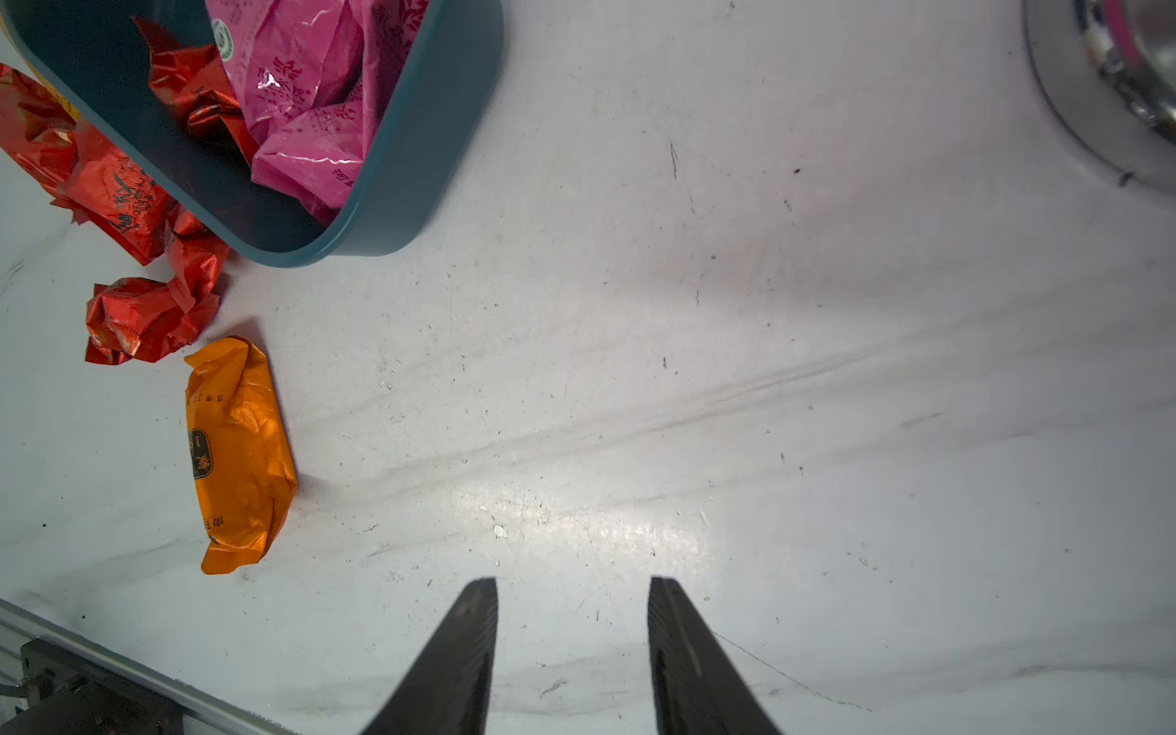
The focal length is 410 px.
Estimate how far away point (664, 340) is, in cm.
19.3
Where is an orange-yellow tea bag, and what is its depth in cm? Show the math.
Position in the image: (242, 463)
Edge pixels: (230, 338), (252, 562)
Size in pixels = sqrt((252 - 230)^2 + (562 - 338)^2) = 225 px
Physical size: about 12.7 cm
Depth = focal length * physical size / size in pixels = 410 * 12.7 / 225 = 23.1 cm
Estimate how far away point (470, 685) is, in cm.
7.4
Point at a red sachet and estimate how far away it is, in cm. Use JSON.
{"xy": [190, 80], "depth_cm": 20.0}
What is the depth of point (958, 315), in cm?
16.1
